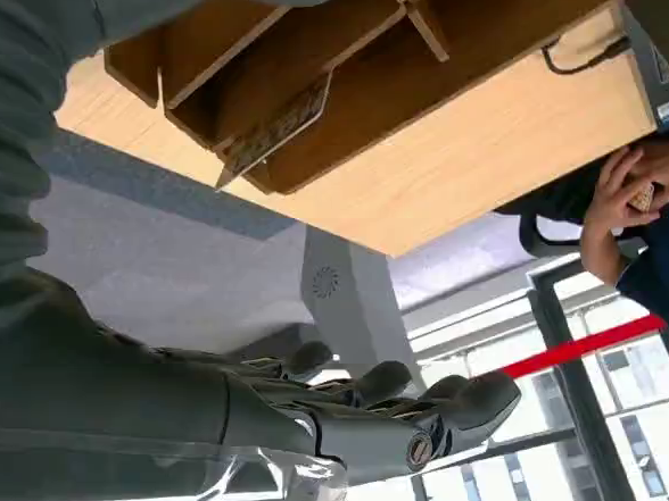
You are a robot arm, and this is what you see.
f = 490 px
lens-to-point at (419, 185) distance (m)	0.53
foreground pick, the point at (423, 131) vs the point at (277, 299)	point at (423, 131)
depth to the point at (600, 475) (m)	2.83
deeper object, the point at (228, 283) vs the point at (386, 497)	point at (386, 497)
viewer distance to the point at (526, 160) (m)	0.53
